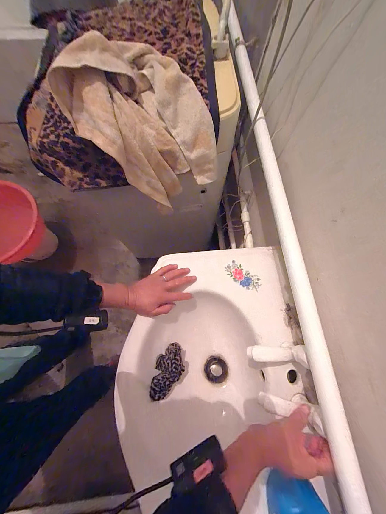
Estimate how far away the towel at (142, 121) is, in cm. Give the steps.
Opposite edges: (67, 45), (214, 180)
True size ≈ 42.3 cm
Apparent size = sqrt((214 - 67)^2 + (180 - 45)^2) = 200 px
Focal length ≈ 190 px
Depth = focal length * true size / apparent size = 190 * 42.3 / 200 = 40.2 cm
